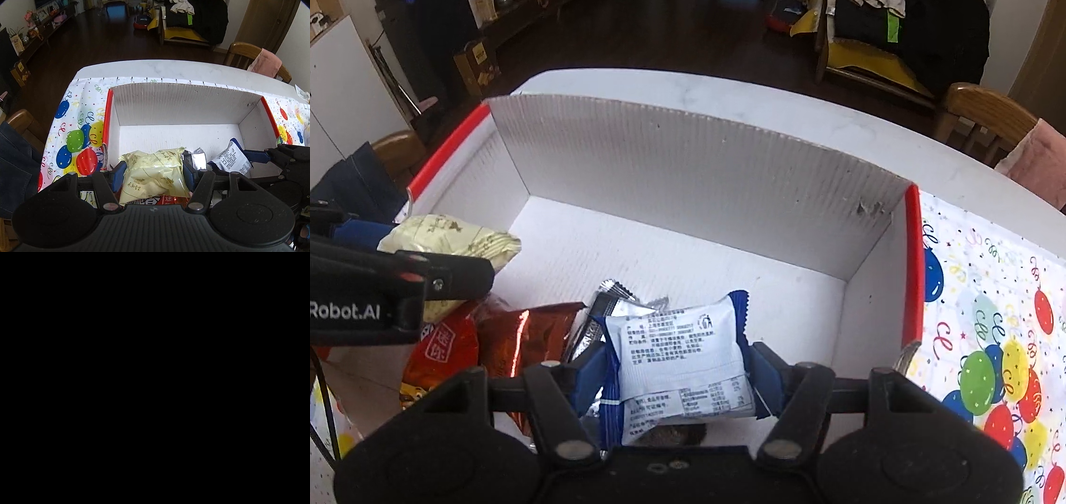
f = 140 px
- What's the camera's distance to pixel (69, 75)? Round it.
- Approx. 139 cm.
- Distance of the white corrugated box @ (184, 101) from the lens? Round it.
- Approx. 24 cm.
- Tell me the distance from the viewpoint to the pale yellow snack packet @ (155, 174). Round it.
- Approx. 13 cm.
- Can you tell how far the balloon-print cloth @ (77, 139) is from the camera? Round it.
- Approx. 27 cm.
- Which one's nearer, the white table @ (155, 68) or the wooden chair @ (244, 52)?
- The white table.
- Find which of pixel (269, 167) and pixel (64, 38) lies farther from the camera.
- Pixel (64, 38).
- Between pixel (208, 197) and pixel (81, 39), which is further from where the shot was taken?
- Pixel (81, 39).
